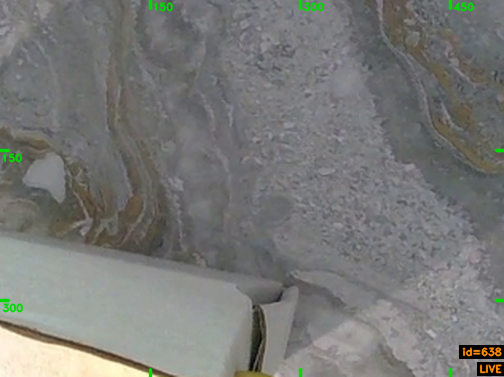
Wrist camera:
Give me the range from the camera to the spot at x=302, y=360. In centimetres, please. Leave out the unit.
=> 22.4
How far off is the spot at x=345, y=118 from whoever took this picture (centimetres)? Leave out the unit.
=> 23.4
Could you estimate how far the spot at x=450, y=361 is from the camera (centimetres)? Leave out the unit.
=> 21.4
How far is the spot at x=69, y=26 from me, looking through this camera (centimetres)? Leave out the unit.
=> 26.5
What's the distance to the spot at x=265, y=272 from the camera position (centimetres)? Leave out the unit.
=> 23.1
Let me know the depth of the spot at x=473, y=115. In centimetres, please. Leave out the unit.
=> 22.4
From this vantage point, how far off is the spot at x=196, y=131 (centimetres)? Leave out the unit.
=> 24.6
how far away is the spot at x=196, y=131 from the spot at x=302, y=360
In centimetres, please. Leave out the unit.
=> 9.5
